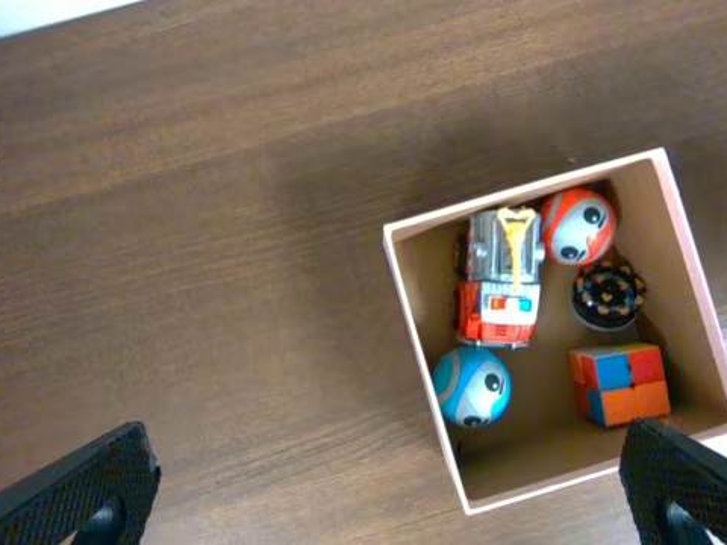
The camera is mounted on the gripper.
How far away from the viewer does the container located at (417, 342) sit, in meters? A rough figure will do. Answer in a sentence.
In camera coordinates, the container located at (417, 342) has a depth of 0.31 meters.
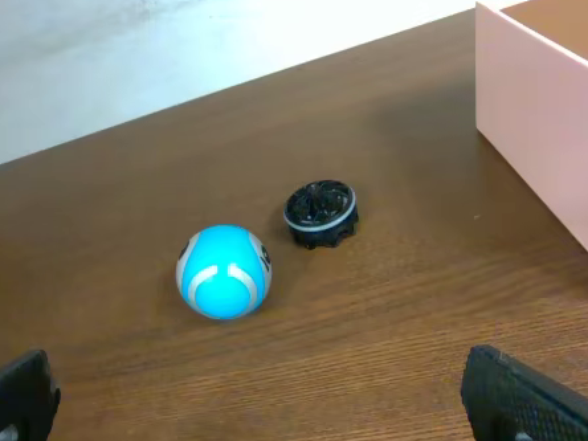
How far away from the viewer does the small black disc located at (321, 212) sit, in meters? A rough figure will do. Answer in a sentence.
In camera coordinates, the small black disc located at (321, 212) has a depth of 0.31 meters.
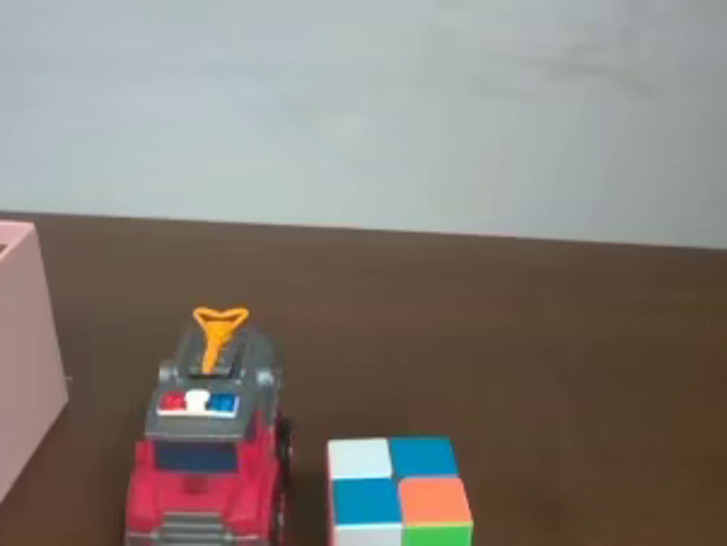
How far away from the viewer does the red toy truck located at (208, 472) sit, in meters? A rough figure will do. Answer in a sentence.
In camera coordinates, the red toy truck located at (208, 472) has a depth of 0.30 meters.
